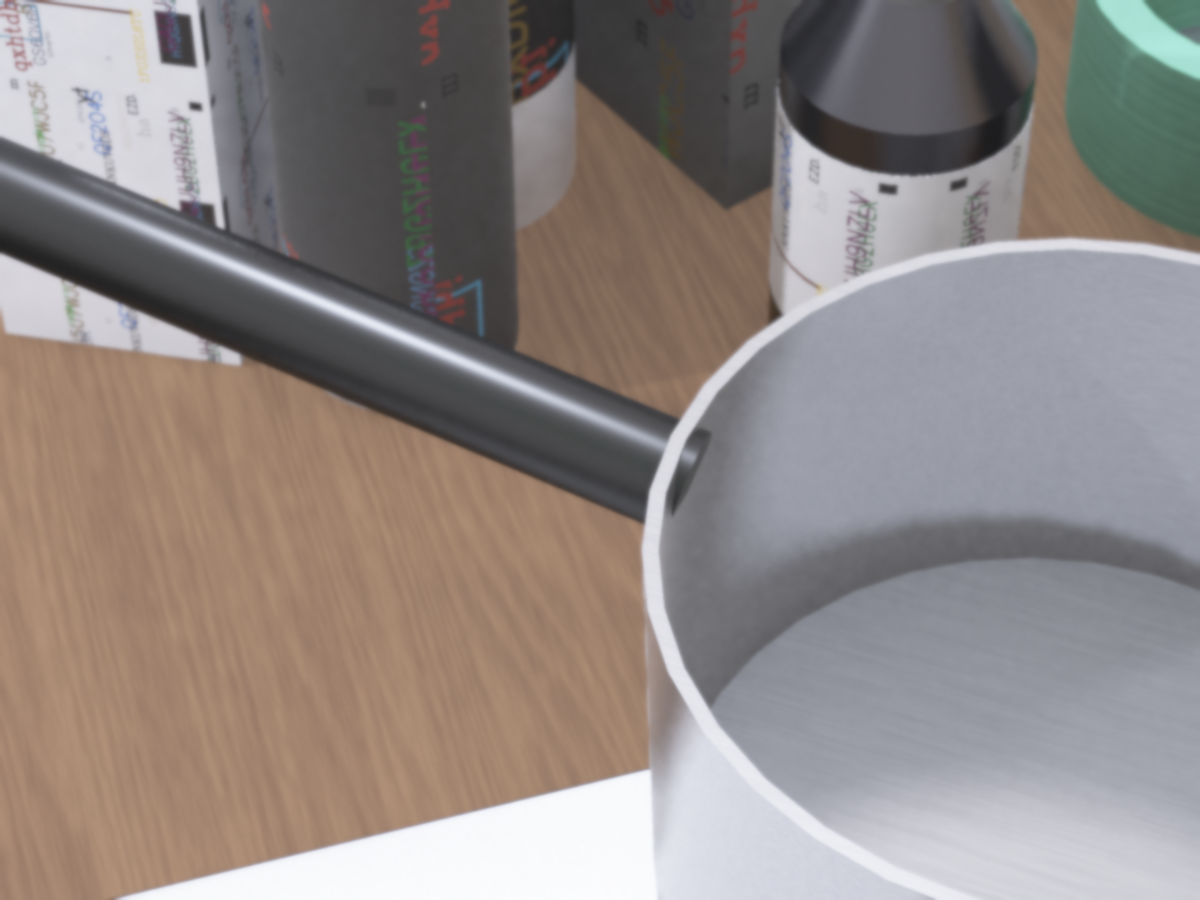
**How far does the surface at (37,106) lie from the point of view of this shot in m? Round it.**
0.73 m

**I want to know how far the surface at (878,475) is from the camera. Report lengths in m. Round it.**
0.70 m

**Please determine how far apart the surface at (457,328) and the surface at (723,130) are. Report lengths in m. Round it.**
0.17 m

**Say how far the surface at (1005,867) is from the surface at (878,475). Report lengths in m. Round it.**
0.09 m

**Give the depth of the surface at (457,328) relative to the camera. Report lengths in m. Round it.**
0.64 m

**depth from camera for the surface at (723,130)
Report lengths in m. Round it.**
0.80 m

